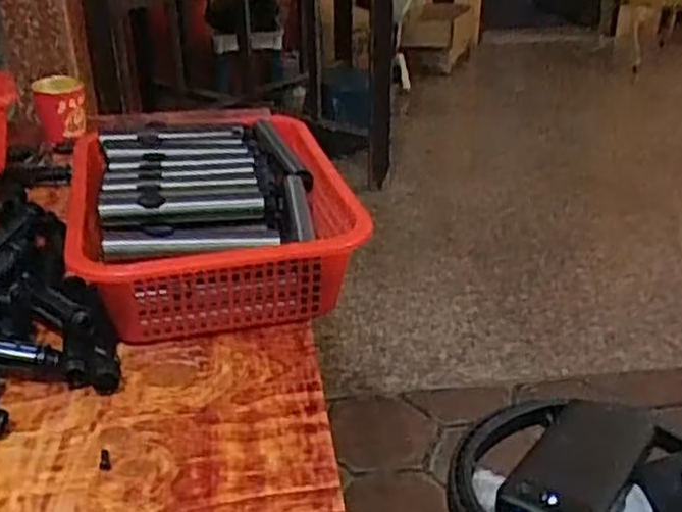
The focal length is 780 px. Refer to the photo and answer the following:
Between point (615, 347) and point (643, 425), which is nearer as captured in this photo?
point (643, 425)

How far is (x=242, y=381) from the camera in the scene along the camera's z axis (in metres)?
0.608

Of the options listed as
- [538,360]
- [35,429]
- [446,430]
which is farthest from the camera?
[538,360]

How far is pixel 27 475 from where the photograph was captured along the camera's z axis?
1.707ft

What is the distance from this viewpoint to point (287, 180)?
74.5 cm

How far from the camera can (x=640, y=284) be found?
6.521 ft

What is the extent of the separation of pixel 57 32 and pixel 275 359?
155.3 cm

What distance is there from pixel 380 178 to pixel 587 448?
207.2 centimetres

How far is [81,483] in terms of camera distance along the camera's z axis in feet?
1.688

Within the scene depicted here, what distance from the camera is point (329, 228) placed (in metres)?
0.724

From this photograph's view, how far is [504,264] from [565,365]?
393mm

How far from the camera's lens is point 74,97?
100.9 cm

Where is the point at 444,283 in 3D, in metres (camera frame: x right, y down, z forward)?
(0.261, 0.068, 1.971)

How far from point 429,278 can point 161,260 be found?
1.434 meters

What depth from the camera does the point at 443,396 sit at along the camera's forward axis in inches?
62.79

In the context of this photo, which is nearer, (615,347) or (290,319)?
(290,319)

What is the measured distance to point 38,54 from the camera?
6.229ft

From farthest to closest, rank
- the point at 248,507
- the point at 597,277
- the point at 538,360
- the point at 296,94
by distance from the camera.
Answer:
1. the point at 296,94
2. the point at 597,277
3. the point at 538,360
4. the point at 248,507

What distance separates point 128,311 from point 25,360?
8.7 centimetres

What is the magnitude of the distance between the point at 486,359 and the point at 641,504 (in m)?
1.090

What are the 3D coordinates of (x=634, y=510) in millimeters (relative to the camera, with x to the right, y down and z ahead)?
(225, 195, 607)

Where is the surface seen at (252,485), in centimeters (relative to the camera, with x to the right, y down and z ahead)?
(-5.9, 15.3, 51.5)

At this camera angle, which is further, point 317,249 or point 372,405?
point 372,405
